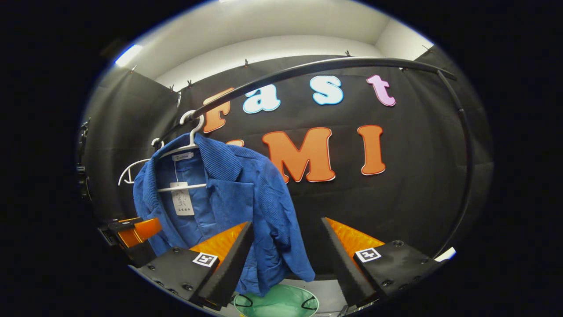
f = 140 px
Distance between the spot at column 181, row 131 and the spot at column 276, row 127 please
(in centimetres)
65.5 centimetres
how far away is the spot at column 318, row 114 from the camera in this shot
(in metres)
0.708 metres
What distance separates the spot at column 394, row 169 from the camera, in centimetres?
61.5 centimetres
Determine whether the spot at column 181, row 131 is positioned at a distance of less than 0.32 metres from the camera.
no
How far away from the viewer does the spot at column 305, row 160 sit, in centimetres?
70.0 centimetres
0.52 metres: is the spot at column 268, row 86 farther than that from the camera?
yes
